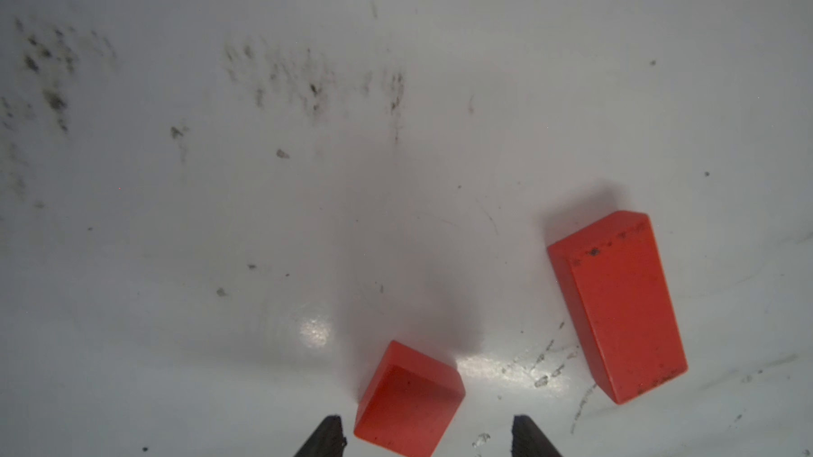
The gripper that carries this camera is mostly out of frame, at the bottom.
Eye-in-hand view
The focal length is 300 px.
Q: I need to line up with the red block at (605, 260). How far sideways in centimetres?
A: Right by 6 cm
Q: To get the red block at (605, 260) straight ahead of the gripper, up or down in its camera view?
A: Up
